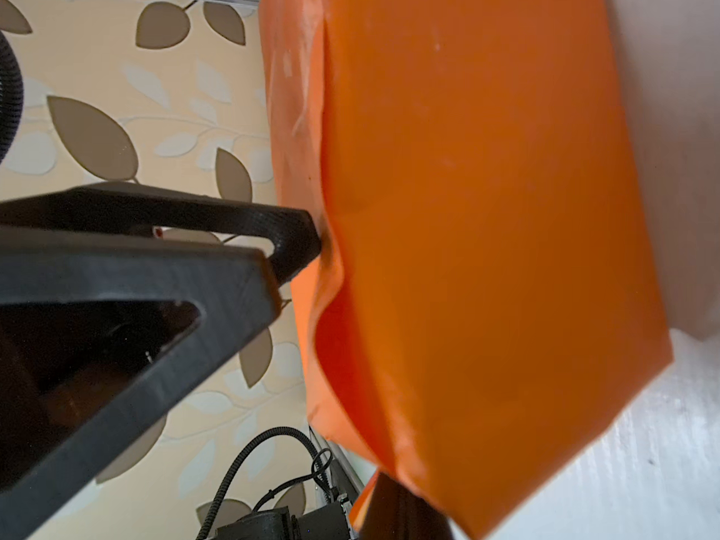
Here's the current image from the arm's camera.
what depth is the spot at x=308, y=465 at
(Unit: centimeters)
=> 74.4 cm
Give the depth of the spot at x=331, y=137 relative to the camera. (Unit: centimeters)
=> 7.7 cm
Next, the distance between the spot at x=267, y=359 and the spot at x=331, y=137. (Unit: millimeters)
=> 693 mm
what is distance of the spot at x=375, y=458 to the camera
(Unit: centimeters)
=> 7.8 cm
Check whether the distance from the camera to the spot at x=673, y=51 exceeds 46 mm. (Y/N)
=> Y
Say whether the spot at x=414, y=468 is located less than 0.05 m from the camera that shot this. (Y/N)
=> N
